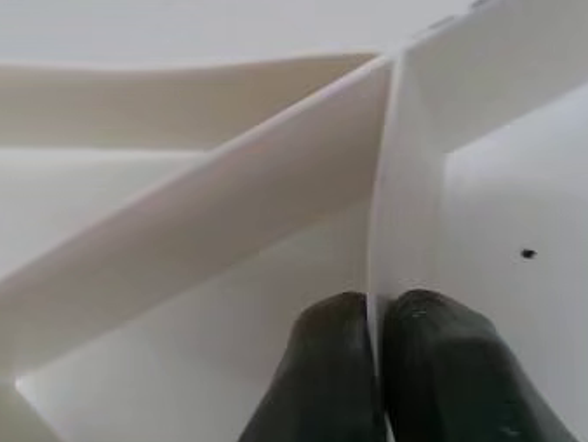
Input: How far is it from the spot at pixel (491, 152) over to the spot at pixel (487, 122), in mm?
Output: It comes to 5 millimetres.
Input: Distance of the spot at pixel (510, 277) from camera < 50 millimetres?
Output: No
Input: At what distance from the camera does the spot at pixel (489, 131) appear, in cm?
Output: Roughly 11.5 centimetres.
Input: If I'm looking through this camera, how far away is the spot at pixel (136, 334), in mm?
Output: Looks like 134 millimetres.
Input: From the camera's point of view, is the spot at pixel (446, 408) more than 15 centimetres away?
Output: No
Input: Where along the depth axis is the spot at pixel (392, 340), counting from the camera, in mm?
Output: Maybe 85 millimetres.
